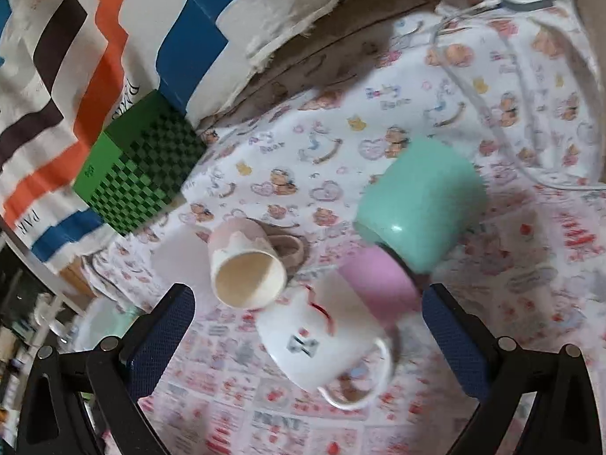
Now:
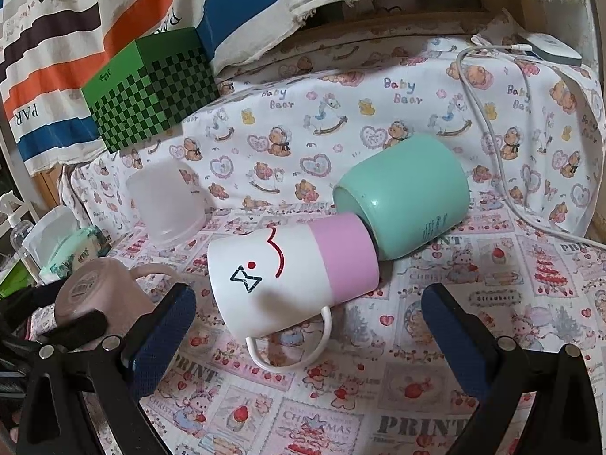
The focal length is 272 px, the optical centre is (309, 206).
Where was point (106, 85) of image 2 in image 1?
[94, 179]
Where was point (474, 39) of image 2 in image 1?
[439, 9]
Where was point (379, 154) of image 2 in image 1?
[384, 173]
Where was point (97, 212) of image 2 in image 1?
[131, 288]
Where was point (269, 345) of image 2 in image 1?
[340, 383]
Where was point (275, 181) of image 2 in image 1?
[291, 217]
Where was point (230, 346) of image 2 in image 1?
[304, 392]
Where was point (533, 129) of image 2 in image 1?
[527, 90]
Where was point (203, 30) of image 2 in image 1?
[166, 91]
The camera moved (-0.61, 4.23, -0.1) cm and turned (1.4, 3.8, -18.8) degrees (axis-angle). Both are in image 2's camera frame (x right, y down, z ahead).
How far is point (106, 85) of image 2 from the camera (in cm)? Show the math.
In image 1: (94, 179)
Lens distortion: too large to triangulate
Estimated depth ≈ 28.2 cm
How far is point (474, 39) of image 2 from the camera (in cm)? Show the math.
In image 1: (439, 9)
Lens distortion: too large to triangulate
Estimated depth ≈ 23.4 cm
